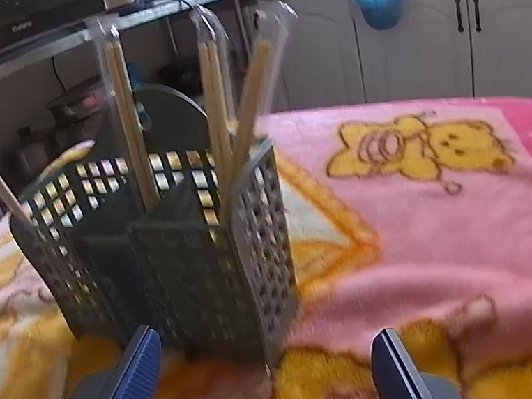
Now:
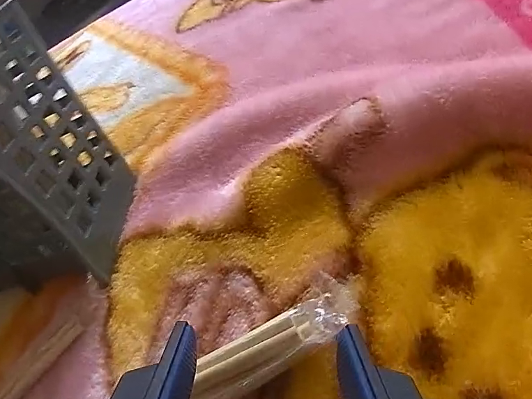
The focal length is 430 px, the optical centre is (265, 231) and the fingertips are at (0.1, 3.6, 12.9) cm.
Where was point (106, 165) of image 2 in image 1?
[288, 286]
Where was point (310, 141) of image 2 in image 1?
[447, 319]
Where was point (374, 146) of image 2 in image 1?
[488, 334]
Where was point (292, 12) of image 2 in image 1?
[431, 198]
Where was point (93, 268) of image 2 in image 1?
[269, 363]
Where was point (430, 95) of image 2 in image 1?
[528, 307]
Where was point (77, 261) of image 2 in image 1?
[260, 355]
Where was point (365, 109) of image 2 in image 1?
[486, 307]
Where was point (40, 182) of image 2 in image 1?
[260, 291]
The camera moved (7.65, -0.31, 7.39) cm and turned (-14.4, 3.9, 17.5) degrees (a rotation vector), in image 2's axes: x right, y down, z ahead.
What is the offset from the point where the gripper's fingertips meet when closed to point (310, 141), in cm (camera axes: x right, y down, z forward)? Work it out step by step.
Same point in image 1: (447, 319)
Lens distortion: too large to triangulate
Depth by eye ~ 17.6 cm
Right of the camera = (x - centre x) * depth / focal length = (310 - 265) * 17.6 / 430 = 1.8 cm
Down from the camera = (y - centre y) * depth / focal length = (141 - 231) * 17.6 / 430 = -3.7 cm
Offset = (right, down, depth) - fingertips = (1.8, -3.7, 17.6) - (0.1, 3.6, 12.9) = (1.7, -7.3, 4.7) cm
Between the fingers? no
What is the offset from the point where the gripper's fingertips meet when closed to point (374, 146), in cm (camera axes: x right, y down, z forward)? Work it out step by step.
Same point in image 1: (488, 334)
Lens distortion: too large to triangulate
Depth by eye ~ 16.4 cm
Right of the camera ~ 4.3 cm
Down from the camera ~ -3.4 cm
Offset = (right, down, depth) - fingertips = (4.3, -3.4, 16.4) - (0.1, 3.6, 12.9) = (4.2, -7.0, 3.5) cm
Between the fingers? no
